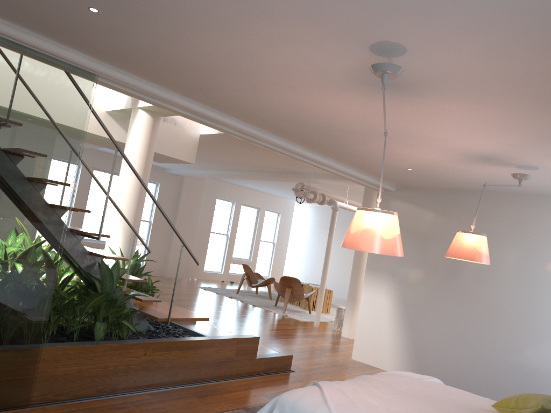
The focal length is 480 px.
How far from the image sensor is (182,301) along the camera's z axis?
28.7 ft

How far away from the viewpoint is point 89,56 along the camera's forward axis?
3.15 metres

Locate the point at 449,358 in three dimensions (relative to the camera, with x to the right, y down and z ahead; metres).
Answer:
(2.01, 1.76, 5.52)

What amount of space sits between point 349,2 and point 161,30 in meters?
1.09

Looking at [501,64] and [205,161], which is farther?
[205,161]

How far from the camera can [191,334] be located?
14.9 ft

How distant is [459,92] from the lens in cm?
266

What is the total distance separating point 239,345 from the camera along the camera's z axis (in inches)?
183

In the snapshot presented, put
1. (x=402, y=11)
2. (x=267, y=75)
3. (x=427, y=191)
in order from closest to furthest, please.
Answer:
(x=402, y=11) < (x=267, y=75) < (x=427, y=191)

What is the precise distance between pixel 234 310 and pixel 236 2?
724 cm

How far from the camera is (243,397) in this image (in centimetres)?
409

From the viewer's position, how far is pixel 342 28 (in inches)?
84.7

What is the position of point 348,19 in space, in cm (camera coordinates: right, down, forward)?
(32, -81, 205)

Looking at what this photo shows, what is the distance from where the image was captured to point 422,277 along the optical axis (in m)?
5.89

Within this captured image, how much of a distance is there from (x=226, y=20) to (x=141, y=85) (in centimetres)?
140

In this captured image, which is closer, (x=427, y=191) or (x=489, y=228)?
(x=489, y=228)

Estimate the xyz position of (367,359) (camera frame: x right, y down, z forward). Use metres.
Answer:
(1.20, 1.98, 6.19)

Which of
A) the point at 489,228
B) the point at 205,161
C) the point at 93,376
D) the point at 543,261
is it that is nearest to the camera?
the point at 93,376

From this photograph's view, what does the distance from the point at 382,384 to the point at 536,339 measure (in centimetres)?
281

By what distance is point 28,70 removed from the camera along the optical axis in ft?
9.79

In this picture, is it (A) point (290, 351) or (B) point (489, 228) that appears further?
(A) point (290, 351)

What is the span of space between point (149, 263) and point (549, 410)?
10.5 meters

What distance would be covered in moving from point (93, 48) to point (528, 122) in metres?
2.74
